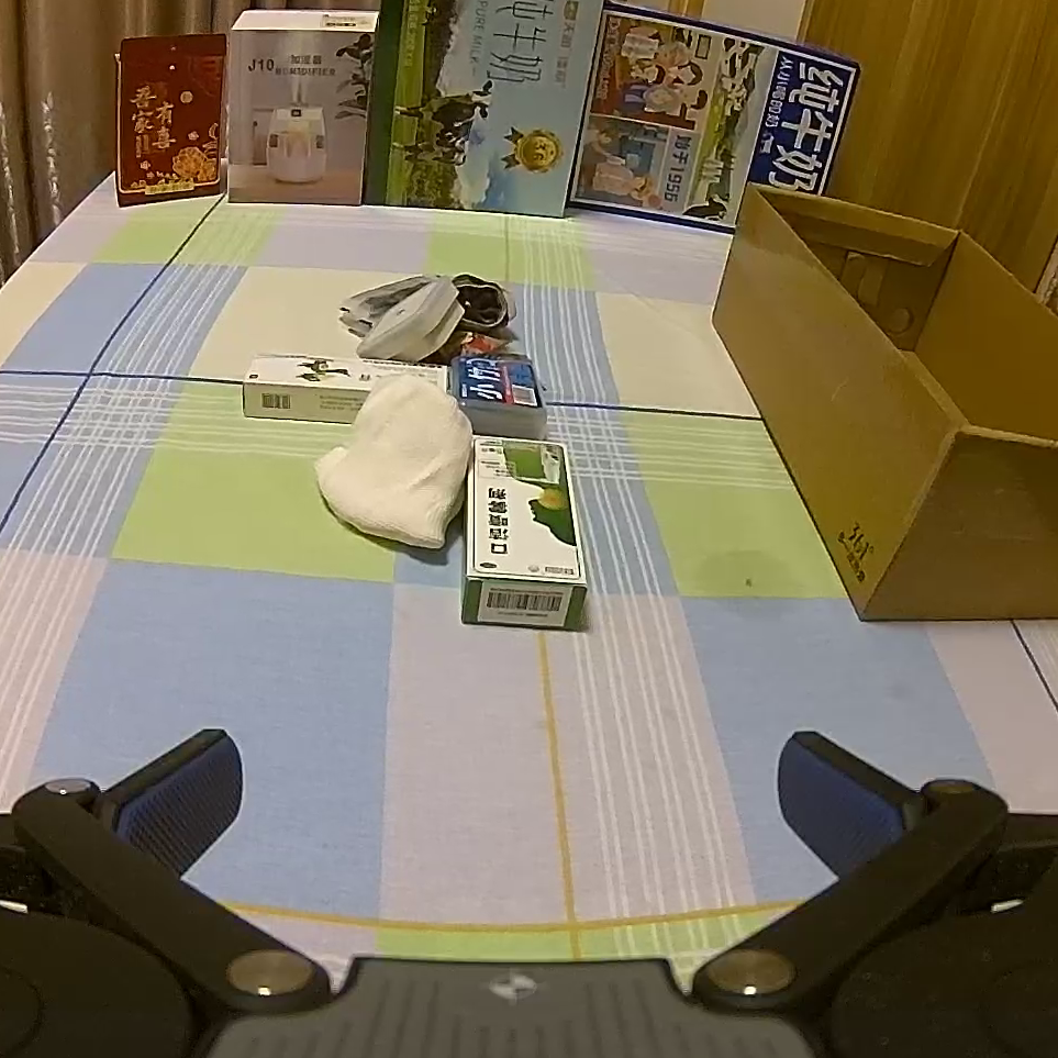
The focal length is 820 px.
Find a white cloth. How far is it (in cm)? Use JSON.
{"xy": [396, 483], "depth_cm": 41.4}
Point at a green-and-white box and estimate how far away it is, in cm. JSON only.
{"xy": [523, 533], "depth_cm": 39.5}
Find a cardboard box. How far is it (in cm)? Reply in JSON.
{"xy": [975, 469], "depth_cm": 35.2}
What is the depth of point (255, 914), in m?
0.268
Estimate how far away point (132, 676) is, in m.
0.334
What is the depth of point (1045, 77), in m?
0.784
